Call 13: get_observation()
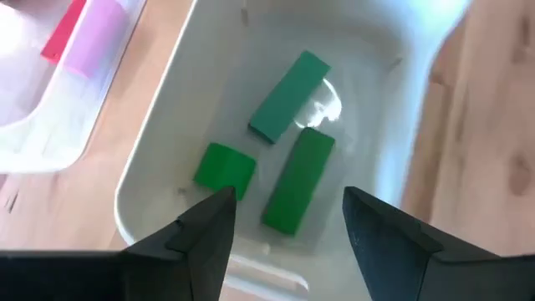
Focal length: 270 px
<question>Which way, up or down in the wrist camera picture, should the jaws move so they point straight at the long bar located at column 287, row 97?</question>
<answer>up</answer>
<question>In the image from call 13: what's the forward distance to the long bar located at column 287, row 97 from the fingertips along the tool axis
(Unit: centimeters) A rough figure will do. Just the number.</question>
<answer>11</answer>
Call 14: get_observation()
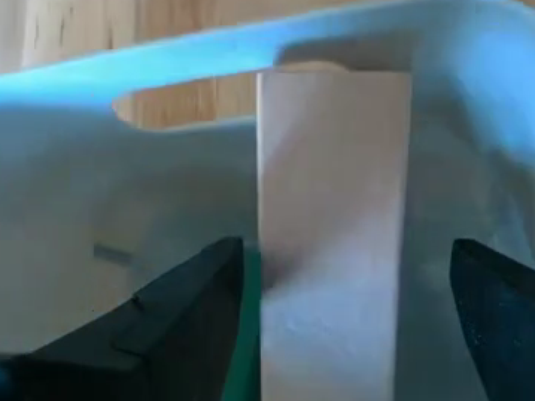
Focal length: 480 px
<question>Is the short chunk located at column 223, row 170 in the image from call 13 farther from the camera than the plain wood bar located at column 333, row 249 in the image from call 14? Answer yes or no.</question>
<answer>Yes</answer>
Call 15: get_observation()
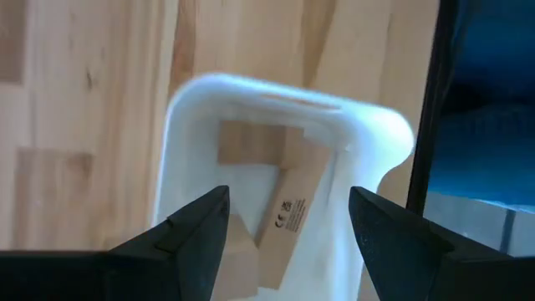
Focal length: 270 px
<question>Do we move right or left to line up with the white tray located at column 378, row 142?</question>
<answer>right</answer>
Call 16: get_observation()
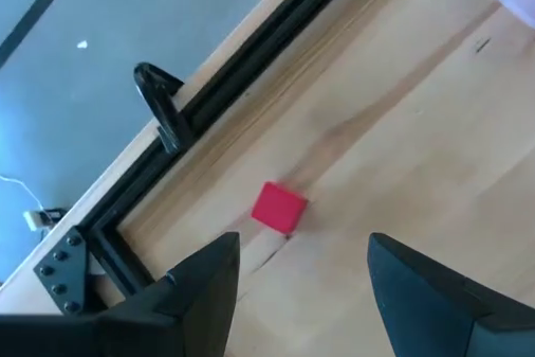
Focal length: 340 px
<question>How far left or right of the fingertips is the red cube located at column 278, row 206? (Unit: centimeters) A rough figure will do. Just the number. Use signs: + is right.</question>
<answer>-1</answer>
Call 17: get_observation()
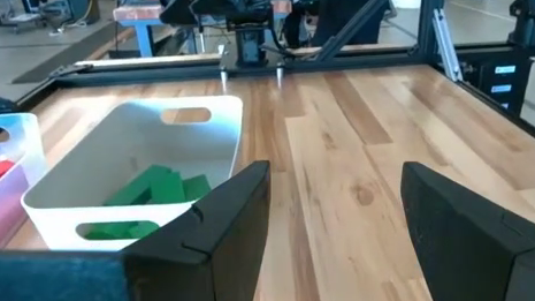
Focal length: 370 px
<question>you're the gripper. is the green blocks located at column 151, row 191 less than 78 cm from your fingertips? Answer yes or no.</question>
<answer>Yes</answer>
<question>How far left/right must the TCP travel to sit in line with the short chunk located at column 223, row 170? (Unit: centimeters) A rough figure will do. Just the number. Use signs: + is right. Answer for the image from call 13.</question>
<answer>-4</answer>
